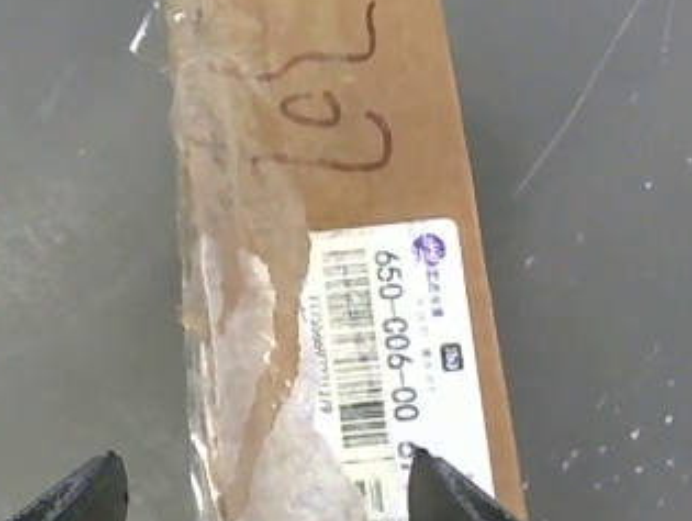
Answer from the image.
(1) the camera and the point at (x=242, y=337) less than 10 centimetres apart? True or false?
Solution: false
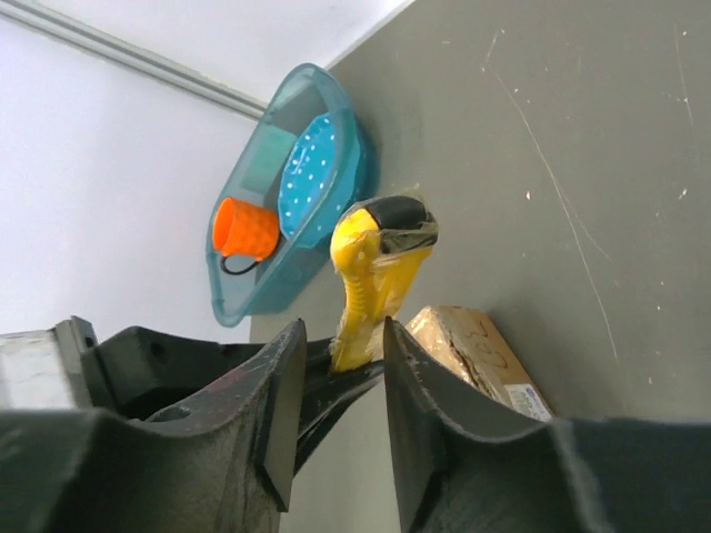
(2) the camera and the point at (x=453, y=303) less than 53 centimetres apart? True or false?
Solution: true
